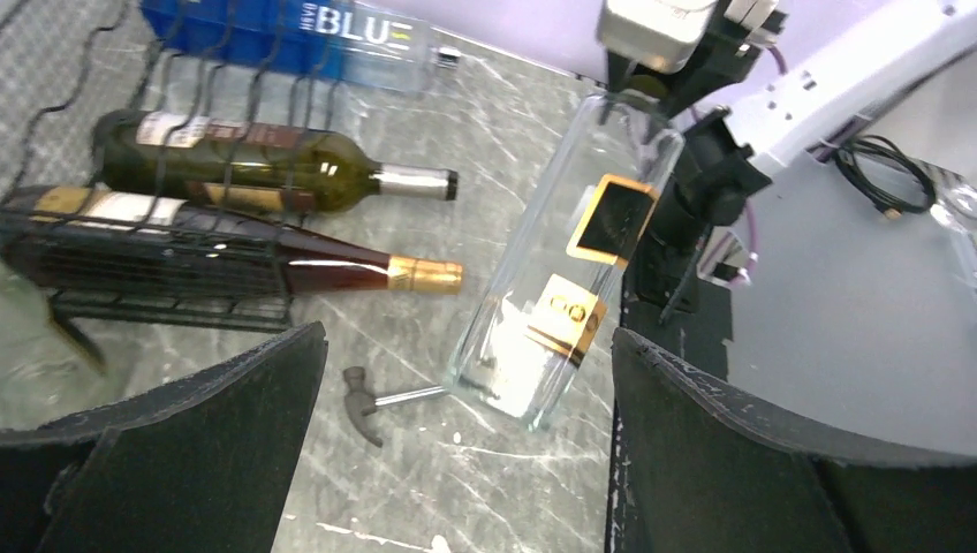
If the image is covered over from the top downward, is the gold cap near <418, 275> hidden before the green bottle near <340, 177>?
no

Suppose the green bottle near <340, 177> and a cup placed at the exact middle of the image trade positions. Which way does the cup travel, right or left?
left

If this photo were cut into a left photo and a right photo, which one, left or right, would the green bottle near <340, 177> mostly fit into?
left

